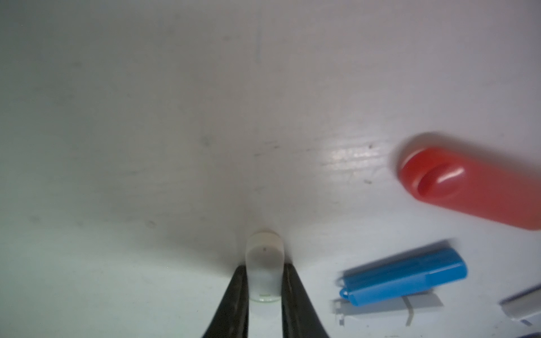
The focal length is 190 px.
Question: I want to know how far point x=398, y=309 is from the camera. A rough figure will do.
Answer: 10cm.

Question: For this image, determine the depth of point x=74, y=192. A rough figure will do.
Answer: 7cm.

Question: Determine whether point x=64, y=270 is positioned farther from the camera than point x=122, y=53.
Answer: Yes.

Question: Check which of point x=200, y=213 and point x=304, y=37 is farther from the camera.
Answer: Point x=200, y=213.

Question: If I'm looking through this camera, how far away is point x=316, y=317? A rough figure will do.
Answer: 6cm.

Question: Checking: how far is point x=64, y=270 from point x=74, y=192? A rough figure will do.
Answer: 6cm.

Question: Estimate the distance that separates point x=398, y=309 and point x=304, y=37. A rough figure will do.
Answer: 13cm.

